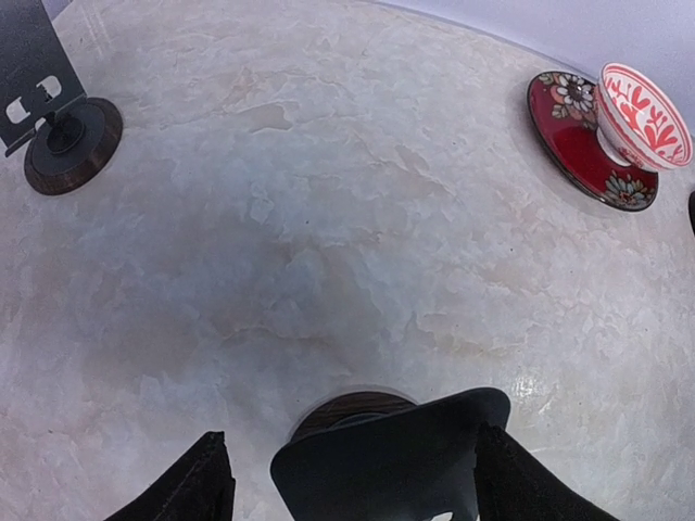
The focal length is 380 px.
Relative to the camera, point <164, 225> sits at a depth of 22.9 cm.
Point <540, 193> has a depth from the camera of 27.5 cm.
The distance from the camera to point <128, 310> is 20.7 cm.
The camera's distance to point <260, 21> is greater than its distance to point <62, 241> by 9.6 cm.
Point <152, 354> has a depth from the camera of 20.0 cm.
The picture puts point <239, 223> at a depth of 23.6 cm.
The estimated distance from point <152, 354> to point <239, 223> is 9.8 cm.
